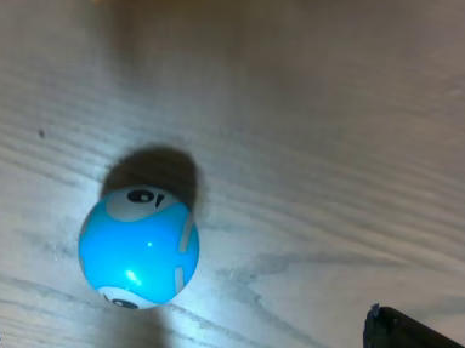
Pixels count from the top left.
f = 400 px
quick check: the blue ball left or right of the tool tip
left

What advance is still needed to bring the fingertips level with the blue ball? [millimetres]
72 millimetres

